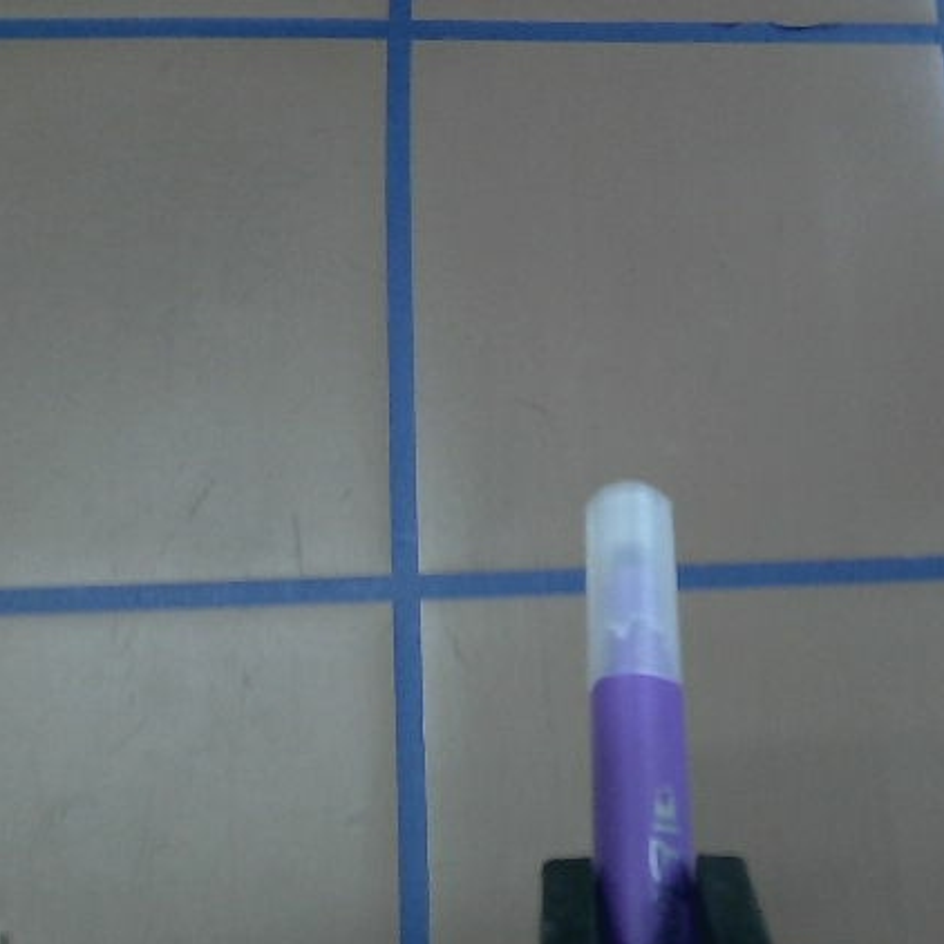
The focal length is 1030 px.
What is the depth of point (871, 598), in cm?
39.1
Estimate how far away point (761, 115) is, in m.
0.435
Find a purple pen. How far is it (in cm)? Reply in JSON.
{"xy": [636, 661], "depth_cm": 16.5}
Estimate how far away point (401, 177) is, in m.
0.418
